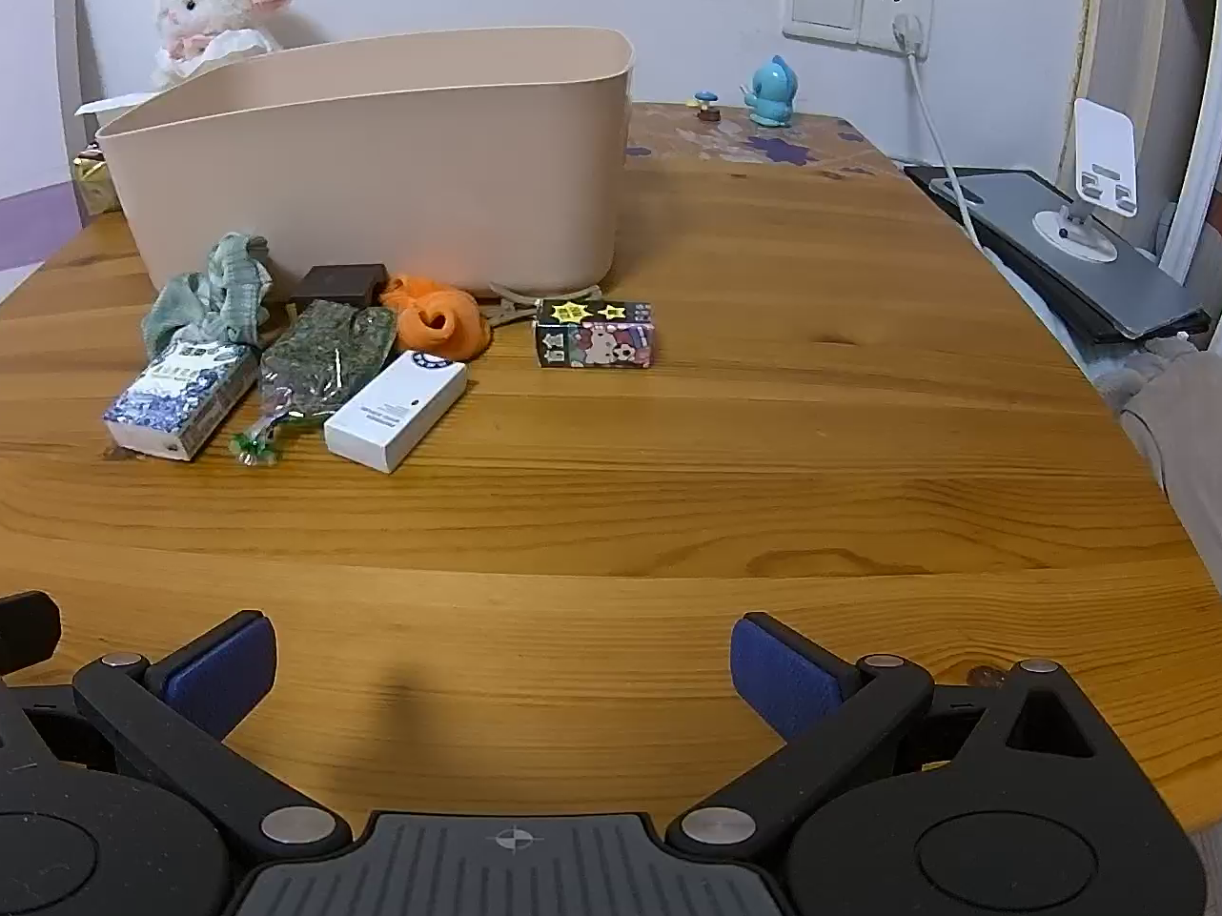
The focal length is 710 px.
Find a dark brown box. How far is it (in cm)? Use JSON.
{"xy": [339, 286], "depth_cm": 33.0}
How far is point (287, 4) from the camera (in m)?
0.57
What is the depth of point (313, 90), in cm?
46.9
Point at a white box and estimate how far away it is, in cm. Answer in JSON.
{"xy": [397, 410], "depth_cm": 28.0}
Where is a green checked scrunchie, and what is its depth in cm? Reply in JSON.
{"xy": [218, 295], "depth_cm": 32.9}
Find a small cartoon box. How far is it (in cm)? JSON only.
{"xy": [595, 335], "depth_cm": 30.6}
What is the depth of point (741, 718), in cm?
18.9
